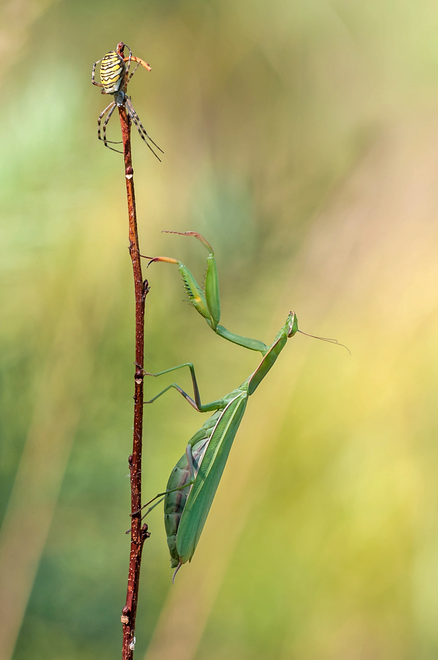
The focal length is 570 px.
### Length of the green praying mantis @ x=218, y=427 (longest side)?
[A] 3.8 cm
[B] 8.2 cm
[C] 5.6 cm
[B]

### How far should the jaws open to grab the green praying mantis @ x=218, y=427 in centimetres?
2.3 cm

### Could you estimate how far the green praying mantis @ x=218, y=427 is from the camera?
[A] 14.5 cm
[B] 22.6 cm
[A]

